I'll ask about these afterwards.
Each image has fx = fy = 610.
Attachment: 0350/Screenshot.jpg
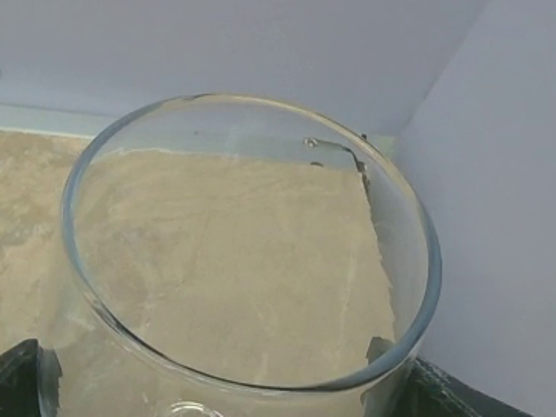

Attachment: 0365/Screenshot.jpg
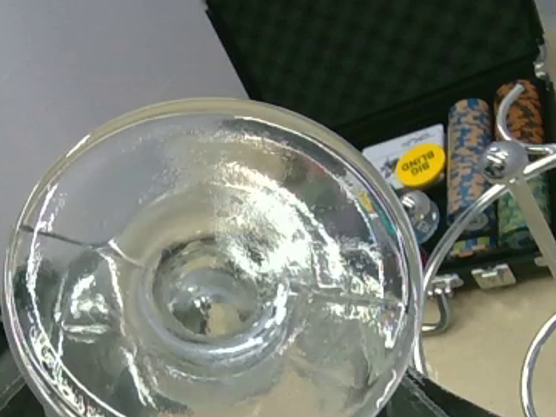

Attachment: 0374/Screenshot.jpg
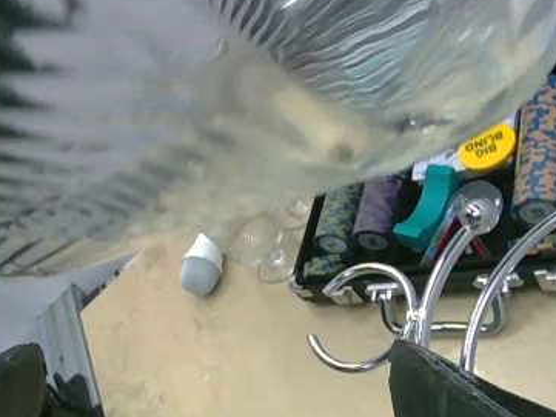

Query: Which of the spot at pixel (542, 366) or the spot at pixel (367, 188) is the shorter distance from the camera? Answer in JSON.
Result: {"estimate": "spot at pixel (542, 366)"}
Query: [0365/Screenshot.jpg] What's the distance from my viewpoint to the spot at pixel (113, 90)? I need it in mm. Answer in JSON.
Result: {"estimate_mm": 846}
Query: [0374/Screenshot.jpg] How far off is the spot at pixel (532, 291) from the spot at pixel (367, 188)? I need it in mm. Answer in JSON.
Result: {"estimate_mm": 180}
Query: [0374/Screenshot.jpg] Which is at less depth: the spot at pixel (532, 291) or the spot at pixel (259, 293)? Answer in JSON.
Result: {"estimate": "spot at pixel (532, 291)"}
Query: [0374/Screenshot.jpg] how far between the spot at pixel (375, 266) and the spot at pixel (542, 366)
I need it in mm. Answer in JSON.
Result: {"estimate_mm": 154}
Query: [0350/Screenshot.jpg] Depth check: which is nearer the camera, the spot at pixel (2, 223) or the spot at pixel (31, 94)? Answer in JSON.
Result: {"estimate": "spot at pixel (2, 223)"}
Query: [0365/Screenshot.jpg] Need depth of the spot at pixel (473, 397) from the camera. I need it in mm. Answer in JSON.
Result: {"estimate_mm": 472}
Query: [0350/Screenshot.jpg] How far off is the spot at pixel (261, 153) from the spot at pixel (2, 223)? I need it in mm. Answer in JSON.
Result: {"estimate_mm": 219}
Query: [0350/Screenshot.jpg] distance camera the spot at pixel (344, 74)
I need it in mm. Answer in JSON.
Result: {"estimate_mm": 408}
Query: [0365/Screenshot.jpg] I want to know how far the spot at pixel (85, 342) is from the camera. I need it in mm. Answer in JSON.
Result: {"estimate_mm": 92}
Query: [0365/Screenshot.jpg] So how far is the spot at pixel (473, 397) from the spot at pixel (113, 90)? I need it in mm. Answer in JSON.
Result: {"estimate_mm": 618}
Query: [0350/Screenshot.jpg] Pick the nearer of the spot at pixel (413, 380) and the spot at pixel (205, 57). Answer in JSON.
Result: {"estimate": "spot at pixel (413, 380)"}
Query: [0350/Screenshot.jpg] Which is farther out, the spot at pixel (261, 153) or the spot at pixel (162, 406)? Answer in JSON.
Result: {"estimate": "spot at pixel (261, 153)"}
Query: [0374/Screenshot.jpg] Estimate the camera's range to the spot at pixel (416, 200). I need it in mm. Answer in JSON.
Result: {"estimate_mm": 590}
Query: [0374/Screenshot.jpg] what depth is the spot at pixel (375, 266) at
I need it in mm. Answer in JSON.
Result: {"estimate_mm": 535}
